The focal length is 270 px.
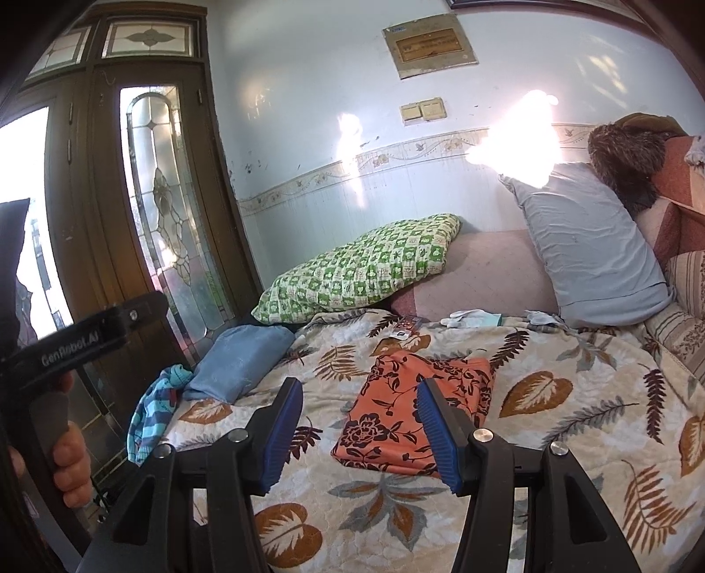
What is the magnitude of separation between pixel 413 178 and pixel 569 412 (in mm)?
939

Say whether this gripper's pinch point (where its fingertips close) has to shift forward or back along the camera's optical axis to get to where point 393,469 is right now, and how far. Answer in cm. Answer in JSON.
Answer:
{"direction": "forward", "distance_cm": 22.8}

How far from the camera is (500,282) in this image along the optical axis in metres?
0.687

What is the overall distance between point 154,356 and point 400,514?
1.135 meters

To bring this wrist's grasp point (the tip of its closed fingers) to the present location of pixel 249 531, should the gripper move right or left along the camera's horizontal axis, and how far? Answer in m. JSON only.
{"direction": "left", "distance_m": 0.029}

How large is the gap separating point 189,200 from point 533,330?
1.481 metres

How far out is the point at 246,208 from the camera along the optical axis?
53.01 inches

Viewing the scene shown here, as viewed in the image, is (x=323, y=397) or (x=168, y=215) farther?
(x=168, y=215)

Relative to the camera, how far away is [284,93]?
99.2 centimetres

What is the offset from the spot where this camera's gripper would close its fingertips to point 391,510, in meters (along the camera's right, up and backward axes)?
(0.047, -0.241, -0.172)

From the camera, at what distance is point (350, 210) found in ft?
3.727

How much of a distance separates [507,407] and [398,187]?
89.1cm

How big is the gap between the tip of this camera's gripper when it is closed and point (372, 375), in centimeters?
40.4

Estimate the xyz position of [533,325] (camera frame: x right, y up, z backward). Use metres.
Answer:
(0.450, -0.038, -0.590)

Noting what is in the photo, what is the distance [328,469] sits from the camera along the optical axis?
39.2 cm

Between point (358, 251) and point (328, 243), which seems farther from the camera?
point (328, 243)

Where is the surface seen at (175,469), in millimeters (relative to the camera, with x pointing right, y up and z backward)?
(-61, -53, -63)

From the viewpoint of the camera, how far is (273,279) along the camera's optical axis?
4.978 ft

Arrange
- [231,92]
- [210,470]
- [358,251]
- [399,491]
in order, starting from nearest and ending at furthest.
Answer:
1. [210,470]
2. [399,491]
3. [358,251]
4. [231,92]

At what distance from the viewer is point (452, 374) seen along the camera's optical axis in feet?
1.542

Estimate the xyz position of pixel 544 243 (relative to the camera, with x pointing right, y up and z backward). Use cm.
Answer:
(49.4, 17.8, -57.6)

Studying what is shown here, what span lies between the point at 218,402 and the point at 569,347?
873 mm

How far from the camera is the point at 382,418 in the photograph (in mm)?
413

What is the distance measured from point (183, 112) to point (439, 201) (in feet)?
4.554

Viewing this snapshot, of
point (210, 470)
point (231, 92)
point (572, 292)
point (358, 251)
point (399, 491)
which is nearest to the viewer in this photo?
point (210, 470)

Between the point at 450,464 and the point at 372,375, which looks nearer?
the point at 450,464

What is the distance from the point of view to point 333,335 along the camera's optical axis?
0.831 m
